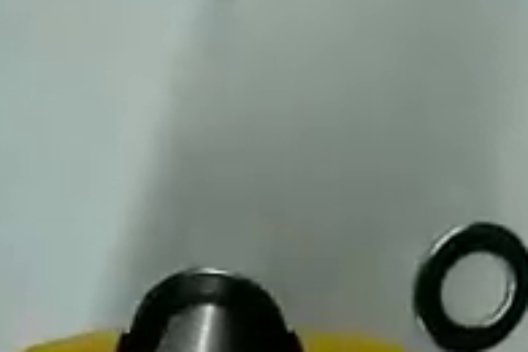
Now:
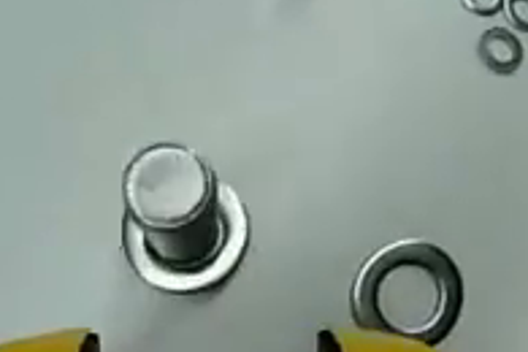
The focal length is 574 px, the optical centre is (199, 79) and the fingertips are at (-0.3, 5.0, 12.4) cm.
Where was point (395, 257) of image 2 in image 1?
[457, 246]
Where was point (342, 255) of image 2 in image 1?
[399, 254]
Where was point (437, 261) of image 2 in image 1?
[503, 242]
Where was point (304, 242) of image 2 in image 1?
[351, 241]
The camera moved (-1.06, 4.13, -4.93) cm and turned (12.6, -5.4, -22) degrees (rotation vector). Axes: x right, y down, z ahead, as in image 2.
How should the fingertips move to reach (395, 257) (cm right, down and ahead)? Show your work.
Same point in image 1: (457, 246)
Lens distortion: significant, but it mostly cancels in the depth
Corrected for the turn = (457, 246) rotated by (-12.6, 5.4, 22) degrees = (436, 519)
Shift in y = 519 - 257 = 262 px
Pixels from centre = 519 - 79 = 440 px
Depth = (focal length · move down - pixels from centre · move ahead) / shift = (574 · 4.13 - 440 · (-4.93)) / 262 = (2370.62 - (-2169.2)) / 262 = 4539.82 / 262 = 17.3 cm
Right of the camera ≈ 6.4 cm
Down from the camera ≈ 5.8 cm
Offset = (right, down, depth) - fingertips = (6.4, 5.8, 17.3) - (-0.3, 5.0, 12.4) = (6.7, 0.8, 4.9) cm
Between the fingers? no
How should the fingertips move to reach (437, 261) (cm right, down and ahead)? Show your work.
Same point in image 1: (503, 242)
Lens distortion: significant, but it mostly cancels in the depth
Corrected for the turn = (503, 242) rotated by (-12.6, 5.4, 22) degrees = (491, 539)
Shift in y = 539 - 261 = 278 px
Pixels from centre = 539 - 79 = 460 px
Depth = (focal length · move down - pixels from centre · move ahead) / shift = (574 · 4.13 - 460 · (-4.93)) / 278 = (2370.62 - (-2267.8)) / 278 = 4638.42 / 278 = 16.7 cm
Right of the camera ≈ 7.7 cm
Down from the camera ≈ 5.8 cm
Offset = (right, down, depth) - fingertips = (7.7, 5.8, 16.7) - (-0.3, 5.0, 12.4) = (8.0, 0.8, 4.3) cm
Between the fingers? no
